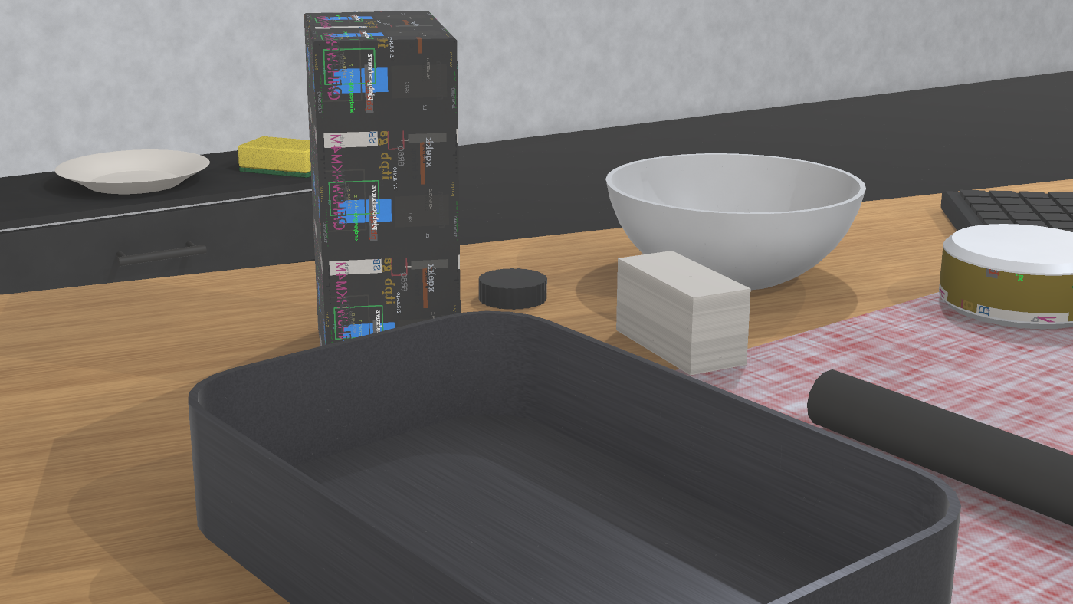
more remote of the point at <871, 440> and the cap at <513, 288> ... the cap at <513, 288>
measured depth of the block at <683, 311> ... 680 mm
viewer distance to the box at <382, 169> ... 623 mm
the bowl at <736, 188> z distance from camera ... 887 mm
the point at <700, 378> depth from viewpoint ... 679 mm
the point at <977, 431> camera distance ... 558 mm
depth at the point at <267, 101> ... 4147 mm
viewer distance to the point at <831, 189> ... 852 mm
